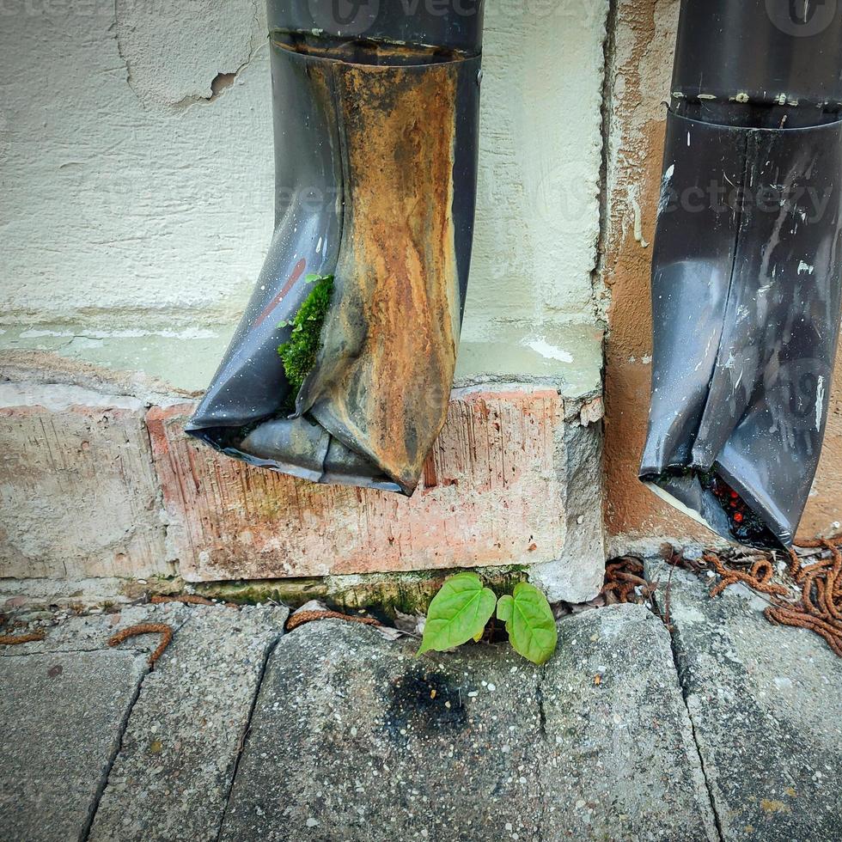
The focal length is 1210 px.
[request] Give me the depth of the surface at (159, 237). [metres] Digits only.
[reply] 0.714
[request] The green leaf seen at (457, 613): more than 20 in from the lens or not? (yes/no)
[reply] yes
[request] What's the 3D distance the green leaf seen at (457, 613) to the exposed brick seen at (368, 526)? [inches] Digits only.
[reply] 3.2
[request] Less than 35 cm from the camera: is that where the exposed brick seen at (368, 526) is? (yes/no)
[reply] no
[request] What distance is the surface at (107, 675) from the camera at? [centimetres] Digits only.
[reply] 69.3
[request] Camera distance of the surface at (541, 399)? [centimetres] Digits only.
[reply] 70.1
